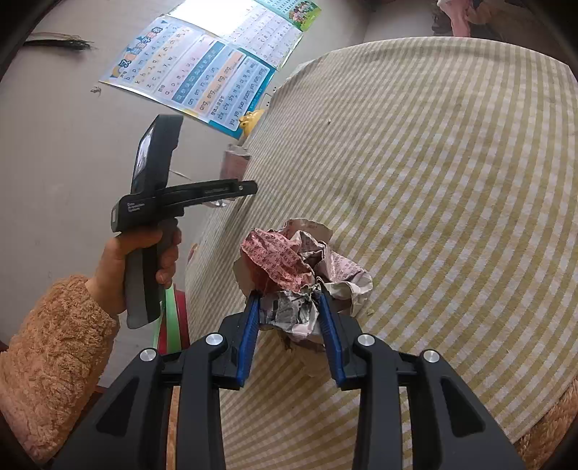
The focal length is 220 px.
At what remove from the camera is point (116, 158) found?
48.4 centimetres

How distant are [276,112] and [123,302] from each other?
362 mm

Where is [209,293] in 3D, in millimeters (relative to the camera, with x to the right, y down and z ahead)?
(-120, 74, 312)

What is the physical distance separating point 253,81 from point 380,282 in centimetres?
89.0

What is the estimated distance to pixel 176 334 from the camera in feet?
1.17

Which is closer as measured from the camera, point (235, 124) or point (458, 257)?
point (458, 257)

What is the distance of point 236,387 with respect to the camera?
63mm

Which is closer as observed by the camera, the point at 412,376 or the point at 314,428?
the point at 412,376

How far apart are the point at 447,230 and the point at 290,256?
86 millimetres

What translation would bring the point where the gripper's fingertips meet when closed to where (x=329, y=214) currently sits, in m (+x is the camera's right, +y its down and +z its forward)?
(0.030, -0.059, 0.041)

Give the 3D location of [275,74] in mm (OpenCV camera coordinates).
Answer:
(-60, -711, 733)

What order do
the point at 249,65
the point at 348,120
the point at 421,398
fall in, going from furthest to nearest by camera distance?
the point at 249,65 → the point at 348,120 → the point at 421,398

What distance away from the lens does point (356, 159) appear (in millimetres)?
163

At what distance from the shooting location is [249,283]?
118mm

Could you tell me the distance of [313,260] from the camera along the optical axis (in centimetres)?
12.7

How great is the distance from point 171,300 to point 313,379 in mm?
366

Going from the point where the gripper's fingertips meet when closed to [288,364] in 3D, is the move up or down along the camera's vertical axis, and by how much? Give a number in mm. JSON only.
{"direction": "down", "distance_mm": 57}

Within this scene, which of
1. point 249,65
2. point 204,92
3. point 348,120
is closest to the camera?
point 348,120

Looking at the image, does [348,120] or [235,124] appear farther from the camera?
[235,124]

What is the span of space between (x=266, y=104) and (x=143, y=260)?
79.2cm

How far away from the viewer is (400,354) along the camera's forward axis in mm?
72

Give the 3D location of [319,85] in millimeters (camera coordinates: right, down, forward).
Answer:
(42, -220, 251)

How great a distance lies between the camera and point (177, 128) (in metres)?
0.17

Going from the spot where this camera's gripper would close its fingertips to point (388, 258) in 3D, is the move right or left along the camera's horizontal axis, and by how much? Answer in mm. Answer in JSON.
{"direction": "right", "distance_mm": 57}

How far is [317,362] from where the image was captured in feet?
0.42

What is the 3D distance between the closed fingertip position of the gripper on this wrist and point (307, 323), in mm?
26

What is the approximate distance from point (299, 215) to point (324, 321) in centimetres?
12.0
